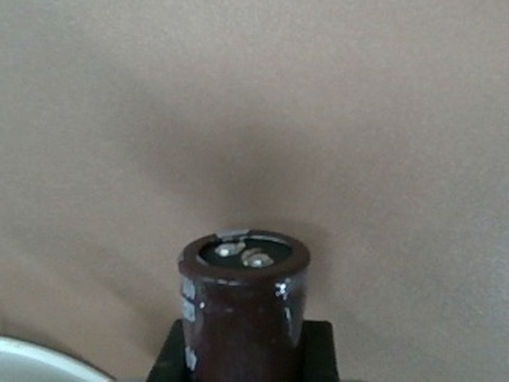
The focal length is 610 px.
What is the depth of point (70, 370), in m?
0.177
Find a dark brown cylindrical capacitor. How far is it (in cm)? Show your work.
Pixel: (243, 275)
Edges: (193, 373), (299, 373)
Span in pixels = 299 − 193 = 106 px
Actual span ≈ 2.3 cm
Distance from the camera = focal length × actual span ÷ span in pixels = 610 × 2.3 ÷ 106 = 13.2 cm
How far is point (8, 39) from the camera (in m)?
0.167
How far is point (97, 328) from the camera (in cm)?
18.1
